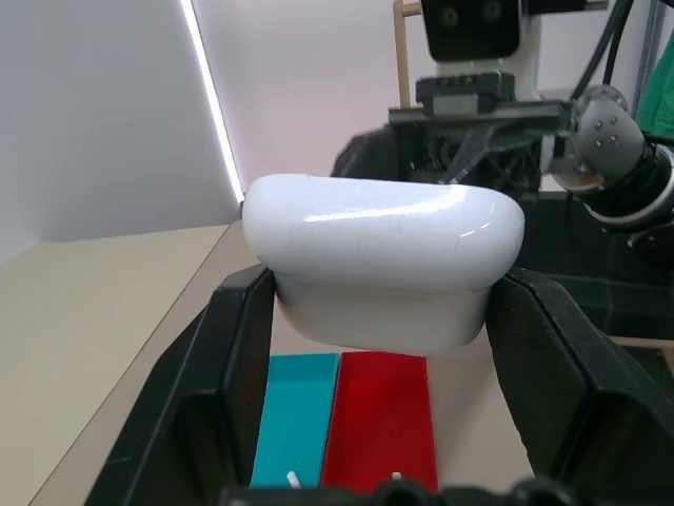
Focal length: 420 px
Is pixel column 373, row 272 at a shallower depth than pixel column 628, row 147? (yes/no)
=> Yes.
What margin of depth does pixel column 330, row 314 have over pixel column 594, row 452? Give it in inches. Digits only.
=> 1.4
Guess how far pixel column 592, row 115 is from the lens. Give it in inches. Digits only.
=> 9.7
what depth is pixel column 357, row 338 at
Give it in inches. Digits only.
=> 4.0
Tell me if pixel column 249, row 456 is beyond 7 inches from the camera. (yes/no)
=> No.
